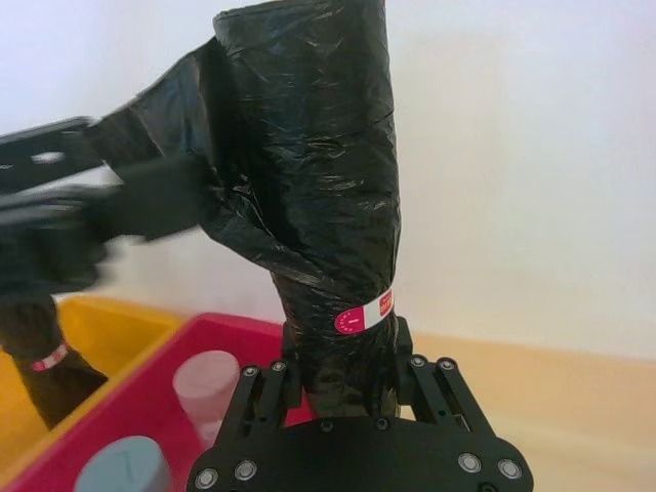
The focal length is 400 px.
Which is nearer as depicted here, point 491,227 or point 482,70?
point 482,70

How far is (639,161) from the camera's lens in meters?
0.230

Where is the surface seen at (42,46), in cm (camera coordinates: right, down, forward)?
(-24.2, -16.9, 33.7)

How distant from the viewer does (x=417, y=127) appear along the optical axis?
0.864 ft

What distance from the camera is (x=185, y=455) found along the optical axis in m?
0.340

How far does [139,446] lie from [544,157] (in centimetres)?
31.4

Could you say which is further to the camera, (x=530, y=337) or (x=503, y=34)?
(x=530, y=337)

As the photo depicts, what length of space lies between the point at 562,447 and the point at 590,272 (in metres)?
0.143

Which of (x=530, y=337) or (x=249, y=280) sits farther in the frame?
(x=249, y=280)

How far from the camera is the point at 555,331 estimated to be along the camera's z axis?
297 mm

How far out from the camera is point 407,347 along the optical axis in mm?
155

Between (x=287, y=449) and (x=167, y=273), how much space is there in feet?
1.130

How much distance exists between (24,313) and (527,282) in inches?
14.92

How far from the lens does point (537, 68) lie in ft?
0.741

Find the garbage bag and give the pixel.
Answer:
[313,155]

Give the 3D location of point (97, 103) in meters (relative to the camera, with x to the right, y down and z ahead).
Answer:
(-0.198, -0.123, 0.343)

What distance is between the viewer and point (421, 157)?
27.1 centimetres

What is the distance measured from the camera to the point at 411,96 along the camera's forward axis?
256 millimetres
